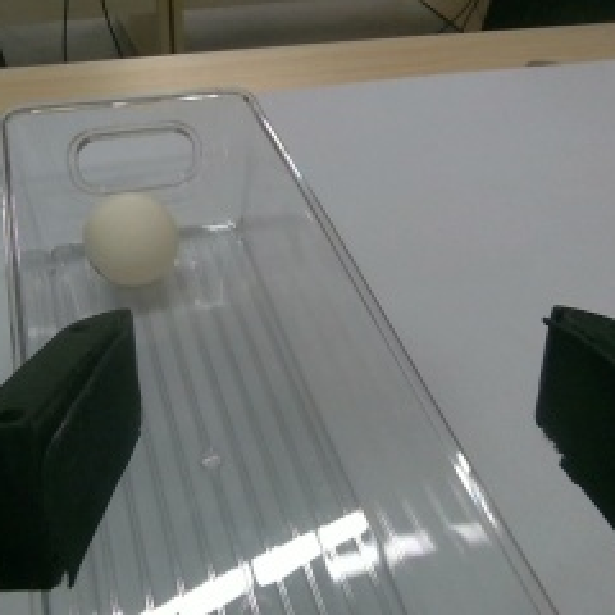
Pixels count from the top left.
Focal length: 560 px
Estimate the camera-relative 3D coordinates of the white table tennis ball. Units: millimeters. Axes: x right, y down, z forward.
(-63, -30, 233)
